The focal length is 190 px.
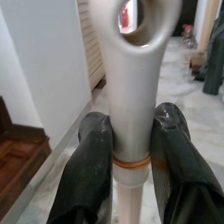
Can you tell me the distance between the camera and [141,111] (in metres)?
0.077

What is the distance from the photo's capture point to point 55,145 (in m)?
1.065

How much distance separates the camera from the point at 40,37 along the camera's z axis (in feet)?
2.856

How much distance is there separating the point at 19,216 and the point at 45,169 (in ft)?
0.736

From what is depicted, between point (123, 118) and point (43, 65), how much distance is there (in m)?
0.918

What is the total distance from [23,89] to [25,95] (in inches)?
1.18

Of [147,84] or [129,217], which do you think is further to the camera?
[129,217]

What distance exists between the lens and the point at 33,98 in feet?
2.864

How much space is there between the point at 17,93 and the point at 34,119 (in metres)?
0.147

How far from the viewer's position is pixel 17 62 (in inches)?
31.28

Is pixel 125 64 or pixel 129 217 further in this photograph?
pixel 129 217

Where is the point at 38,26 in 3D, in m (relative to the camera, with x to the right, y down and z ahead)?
(-0.327, -0.384, 0.855)

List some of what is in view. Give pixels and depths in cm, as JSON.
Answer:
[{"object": "broom handle", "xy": [133, 107], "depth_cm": 7.5}]

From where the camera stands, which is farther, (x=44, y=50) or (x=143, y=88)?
(x=44, y=50)

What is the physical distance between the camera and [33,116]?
0.927 metres

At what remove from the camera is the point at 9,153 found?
90.2 centimetres

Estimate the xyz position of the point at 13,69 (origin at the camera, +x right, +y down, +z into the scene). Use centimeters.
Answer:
(-42.1, -18.2, 82.2)

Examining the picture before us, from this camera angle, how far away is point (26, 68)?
818mm
